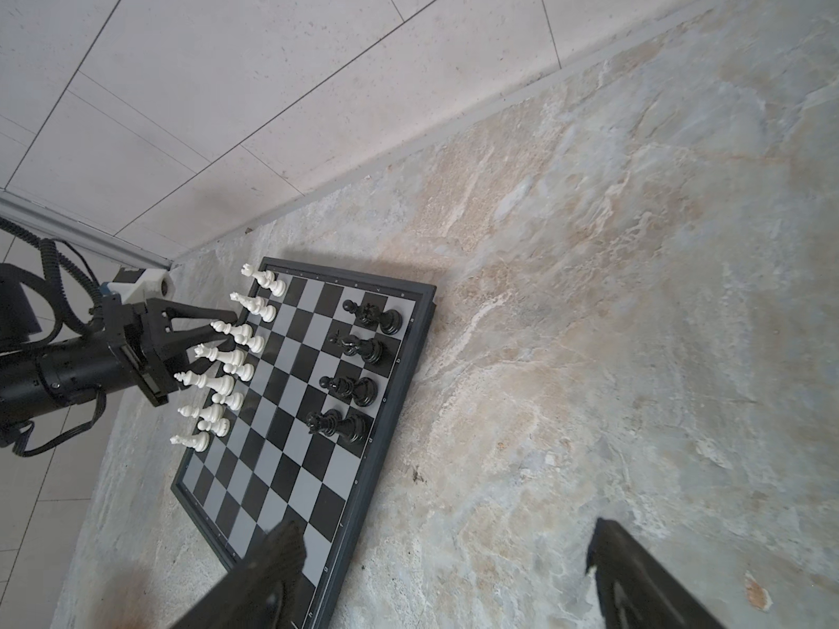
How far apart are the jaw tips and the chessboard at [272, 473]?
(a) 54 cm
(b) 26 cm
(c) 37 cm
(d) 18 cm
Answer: (b) 26 cm
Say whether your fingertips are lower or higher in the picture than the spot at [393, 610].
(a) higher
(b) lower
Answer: (a) higher
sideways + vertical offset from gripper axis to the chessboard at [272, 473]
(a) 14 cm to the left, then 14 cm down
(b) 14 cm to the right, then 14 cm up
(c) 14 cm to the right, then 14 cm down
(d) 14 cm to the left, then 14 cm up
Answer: (a) 14 cm to the left, then 14 cm down
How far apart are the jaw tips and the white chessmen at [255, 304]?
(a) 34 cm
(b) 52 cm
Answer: (a) 34 cm
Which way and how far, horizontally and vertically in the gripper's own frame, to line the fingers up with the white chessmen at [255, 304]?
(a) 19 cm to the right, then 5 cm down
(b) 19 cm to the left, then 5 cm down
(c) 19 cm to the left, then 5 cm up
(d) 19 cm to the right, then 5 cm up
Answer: (b) 19 cm to the left, then 5 cm down
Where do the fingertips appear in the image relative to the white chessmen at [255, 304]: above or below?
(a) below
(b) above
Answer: (a) below
